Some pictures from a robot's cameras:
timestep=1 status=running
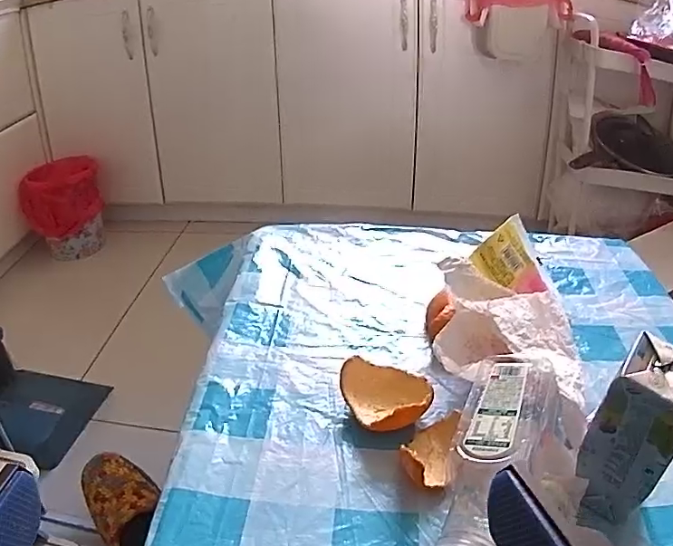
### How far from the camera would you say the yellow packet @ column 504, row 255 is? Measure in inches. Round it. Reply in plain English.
I'd estimate 20 inches.

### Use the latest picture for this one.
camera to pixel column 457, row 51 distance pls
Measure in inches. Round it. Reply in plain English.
That's 52 inches.

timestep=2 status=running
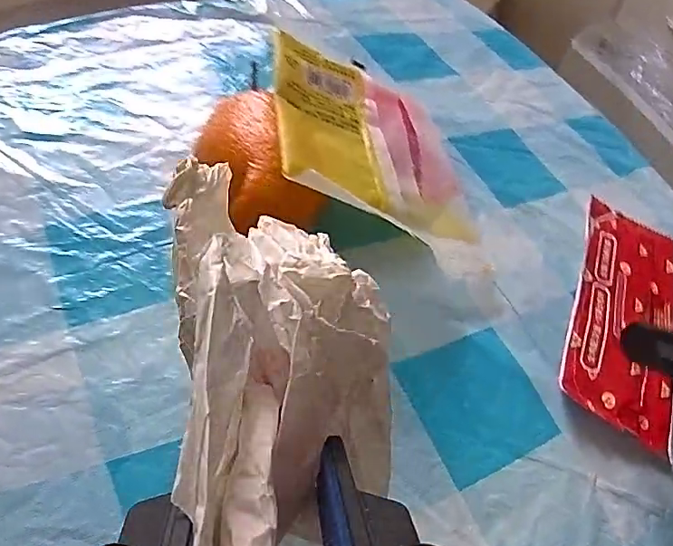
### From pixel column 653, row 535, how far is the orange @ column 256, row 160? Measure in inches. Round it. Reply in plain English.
Close to 9 inches.

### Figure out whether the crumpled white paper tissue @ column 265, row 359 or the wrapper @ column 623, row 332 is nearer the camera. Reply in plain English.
The nearer one is the crumpled white paper tissue.

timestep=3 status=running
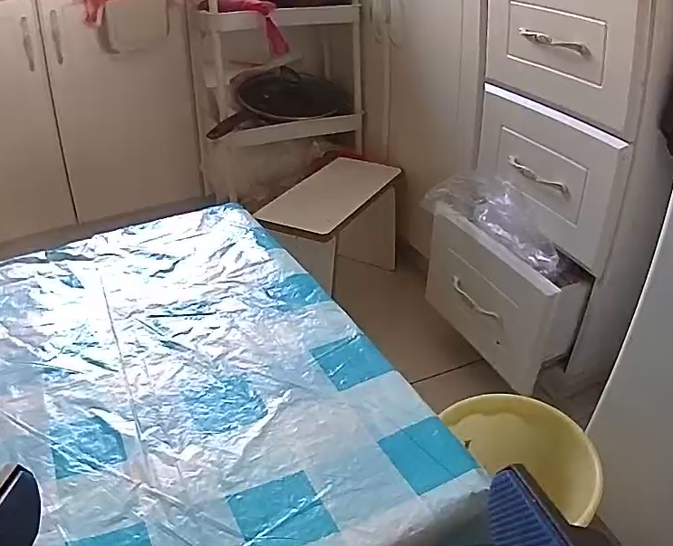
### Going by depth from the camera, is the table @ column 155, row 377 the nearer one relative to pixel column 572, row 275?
Yep.

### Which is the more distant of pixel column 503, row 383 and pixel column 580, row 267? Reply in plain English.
I'd go with pixel column 503, row 383.

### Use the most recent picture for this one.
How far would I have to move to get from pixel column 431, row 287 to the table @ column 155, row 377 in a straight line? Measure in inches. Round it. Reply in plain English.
They're about 29 inches apart.

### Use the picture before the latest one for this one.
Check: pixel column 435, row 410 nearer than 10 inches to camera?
Yep.

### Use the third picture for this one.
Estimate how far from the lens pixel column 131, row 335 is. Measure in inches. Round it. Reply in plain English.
19 inches from the camera.

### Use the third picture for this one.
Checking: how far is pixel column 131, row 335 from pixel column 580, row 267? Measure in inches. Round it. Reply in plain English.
Somewhere around 27 inches.

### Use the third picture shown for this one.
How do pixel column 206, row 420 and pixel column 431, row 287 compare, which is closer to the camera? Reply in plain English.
Pixel column 206, row 420 is closest.

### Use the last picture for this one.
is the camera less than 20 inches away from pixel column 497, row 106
Nope.

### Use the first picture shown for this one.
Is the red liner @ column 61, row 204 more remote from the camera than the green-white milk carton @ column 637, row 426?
Yep.

